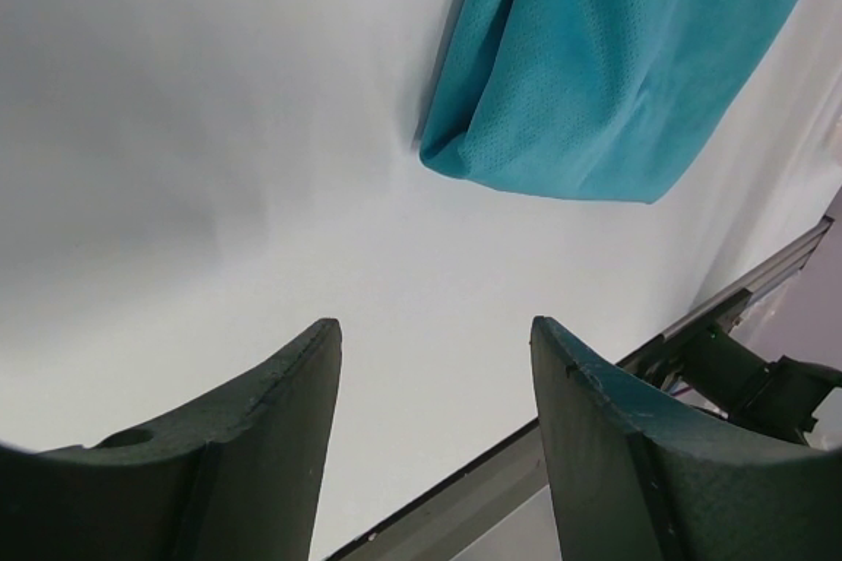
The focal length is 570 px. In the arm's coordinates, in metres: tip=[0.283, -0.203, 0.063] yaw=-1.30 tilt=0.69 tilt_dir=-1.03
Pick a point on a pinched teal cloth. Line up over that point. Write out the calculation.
Pinched teal cloth: pixel (616, 24)
Spot straight below the gripper: (324, 227)
Error right in the picture: about 0.089 m
Error up in the picture: about 0.053 m
Picture right, in the arm's axes = (cos(yaw), sin(yaw)) = (cos(-1.30), sin(-1.30)) = (0.267, -0.964)
Picture up, in the arm's axes = (-sin(yaw), cos(yaw)) = (0.964, 0.267)
Move = error right * picture right + error up * picture up = 0.089 * (0.267, -0.964) + 0.053 * (0.964, 0.267) = (0.075, -0.072) m
Target = tip + move = (0.283, -0.203) + (0.075, -0.072) = (0.358, -0.275) m
Length of the move = sqrt(0.075^2 + (-0.072)^2) = 0.104 m
Lined up to begin with (within 0.02 m)? 0.104 >= 0.02, so no
